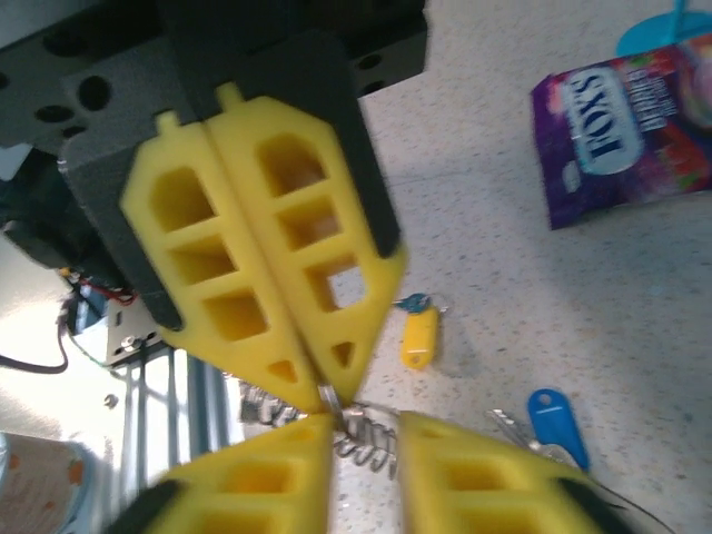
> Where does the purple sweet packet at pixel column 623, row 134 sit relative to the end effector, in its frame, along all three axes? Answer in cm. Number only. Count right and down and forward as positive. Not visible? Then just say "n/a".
+16.9, -2.9, +22.1
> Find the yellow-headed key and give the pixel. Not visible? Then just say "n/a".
column 419, row 337
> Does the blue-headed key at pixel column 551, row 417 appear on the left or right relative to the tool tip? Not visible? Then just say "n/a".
right
